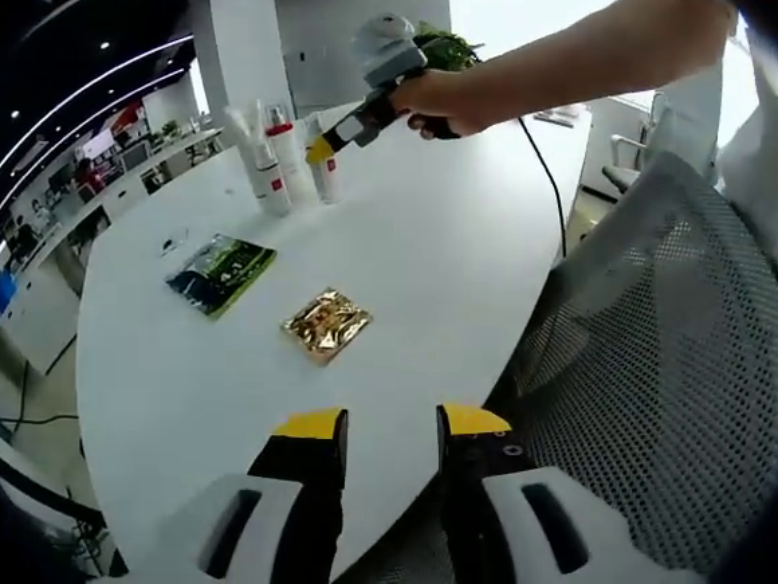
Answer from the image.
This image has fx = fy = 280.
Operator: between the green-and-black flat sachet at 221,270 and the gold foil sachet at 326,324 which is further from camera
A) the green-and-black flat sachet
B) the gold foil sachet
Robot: A
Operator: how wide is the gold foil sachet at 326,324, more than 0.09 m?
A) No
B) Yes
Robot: A
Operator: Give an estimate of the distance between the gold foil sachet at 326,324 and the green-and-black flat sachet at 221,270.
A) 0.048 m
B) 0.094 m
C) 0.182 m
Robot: C
